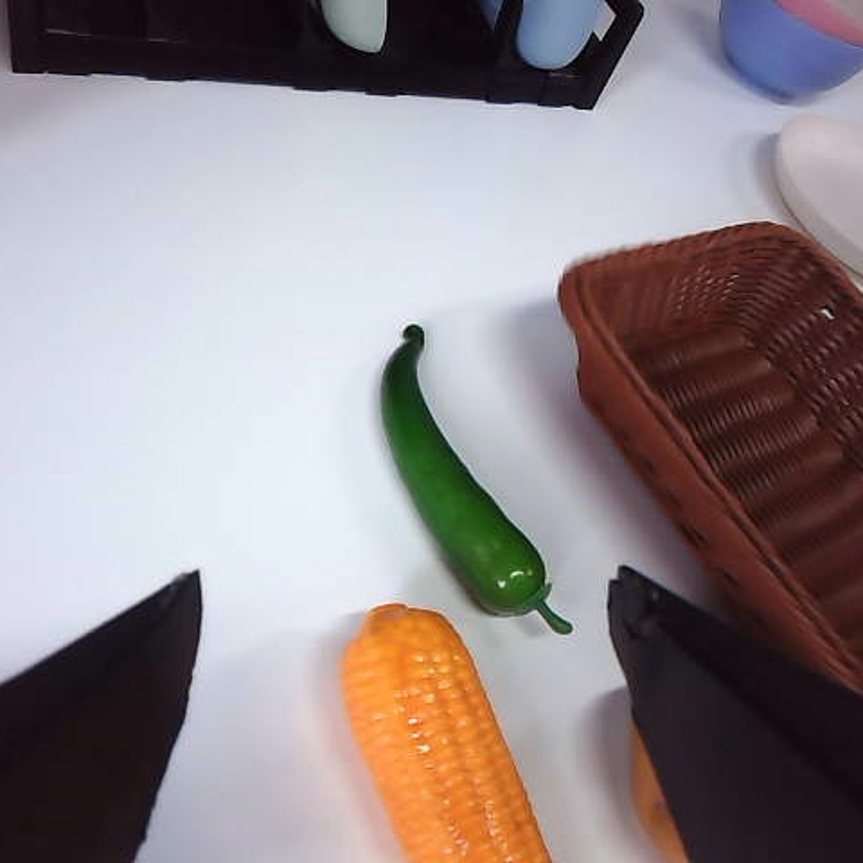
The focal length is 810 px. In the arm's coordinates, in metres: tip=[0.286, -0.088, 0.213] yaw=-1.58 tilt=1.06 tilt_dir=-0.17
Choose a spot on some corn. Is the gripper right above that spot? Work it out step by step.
Corn: pixel (441, 736)
Going straight down, the gripper lands at: (245, 857)
Error right in the image ≈ 0.054 m
Error up in the image ≈ 0.027 m
Image right, in the arm's axes = (cos(yaw), sin(yaw)) = (cos(-1.58), sin(-1.58)) = (-0.009, -1.000)
Image up, in the arm's axes = (-sin(yaw), cos(yaw)) = (1.000, -0.009)
Move = error right × image right + error up × image up = 0.054 × (-0.009, -1.000) + 0.027 × (1.000, -0.009) = (0.027, -0.054) m
New position = tip + move = (0.286, -0.088) + (0.027, -0.054) = (0.313, -0.142) m
Distance to move = √(0.027² + (-0.054)²) = 0.060 m
Lined up (within 0.02 m)? 0.060 ≥ 0.02, so no
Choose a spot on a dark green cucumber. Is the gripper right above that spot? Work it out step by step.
Dark green cucumber: pixel (452, 493)
Going straight down, the gripper lands at: (245, 857)
Error right in the image ≈ 0.067 m
Error up in the image ≈ 0.137 m
Image right, in the arm's axes = (cos(yaw), sin(yaw)) = (cos(-1.58), sin(-1.58)) = (-0.009, -1.000)
Image up, in the arm's axes = (-sin(yaw), cos(yaw)) = (1.000, -0.009)
Move = error right × image right + error up × image up = 0.067 × (-0.009, -1.000) + 0.137 × (1.000, -0.009) = (0.136, -0.068) m
New position = tip + move = (0.286, -0.088) + (0.136, -0.068) = (0.422, -0.156) m
Distance to move = √(0.136² + (-0.068)²) = 0.152 m
Lined up (within 0.02 m)? 0.152 ≥ 0.02, so no
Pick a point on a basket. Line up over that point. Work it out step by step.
Basket: pixel (770, 434)
Going straight down, the gripper lands at: (245, 857)
Error right in the image ≈ 0.252 m
Error up in the image ≈ 0.215 m
Image right, in the arm's axes = (cos(yaw), sin(yaw)) = (cos(-1.58), sin(-1.58)) = (-0.009, -1.000)
Image up, in the arm's axes = (-sin(yaw), cos(yaw)) = (1.000, -0.009)
Move = error right × image right + error up × image up = 0.252 × (-0.009, -1.000) + 0.215 × (1.000, -0.009) = (0.213, -0.254) m
New position = tip + move = (0.286, -0.088) + (0.213, -0.254) = (0.499, -0.342) m
Distance to move = √(0.213² + (-0.254)²) = 0.331 m
Lined up to begin with (within 0.02 m)? 0.331 ≥ 0.02, so no
